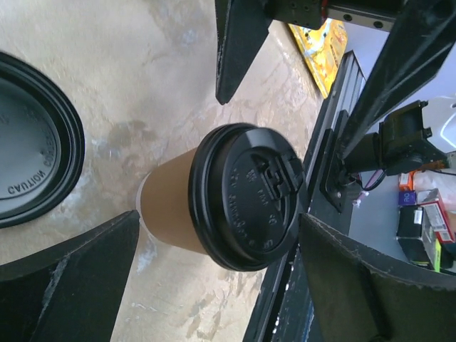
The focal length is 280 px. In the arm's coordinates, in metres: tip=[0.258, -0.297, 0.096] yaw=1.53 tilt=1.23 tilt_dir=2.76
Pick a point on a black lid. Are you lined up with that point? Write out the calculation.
Black lid: pixel (247, 194)
Where the gripper would land if lowered vertically: (217, 219)
Offset right in the image: about 0.010 m
Offset up in the image: about 0.013 m
Image right, in the arm's axes = (cos(yaw), sin(yaw)) = (cos(1.53), sin(1.53)) = (0.041, 0.999)
Image up, in the arm's axes = (-sin(yaw), cos(yaw)) = (-0.999, 0.041)
Move = offset right * image right + offset up * image up = 0.010 * (0.041, 0.999) + 0.013 * (-0.999, 0.041) = (-0.013, 0.011) m
Target = tip + move = (0.258, -0.297) + (-0.013, 0.011) = (0.245, -0.286) m
Distance to move = sqrt((-0.013)^2 + 0.011^2) = 0.017 m
Lined up (within 0.02 m)? 0.017 < 0.02, so yes
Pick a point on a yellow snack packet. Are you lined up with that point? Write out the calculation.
Yellow snack packet: pixel (322, 46)
Where the gripper would land if lowered vertically: (217, 219)
Offset right in the image: about 0.271 m
Offset up in the image: about 0.294 m
Image right, in the arm's axes = (cos(yaw), sin(yaw)) = (cos(1.53), sin(1.53)) = (0.041, 0.999)
Image up, in the arm's axes = (-sin(yaw), cos(yaw)) = (-0.999, 0.041)
Move = offset right * image right + offset up * image up = 0.271 * (0.041, 0.999) + 0.294 * (-0.999, 0.041) = (-0.283, 0.283) m
Target = tip + move = (0.258, -0.297) + (-0.283, 0.283) = (-0.025, -0.014) m
Distance to move = sqrt((-0.283)^2 + 0.283^2) = 0.400 m
Lined up (within 0.02 m)? 0.400 >= 0.02, so no
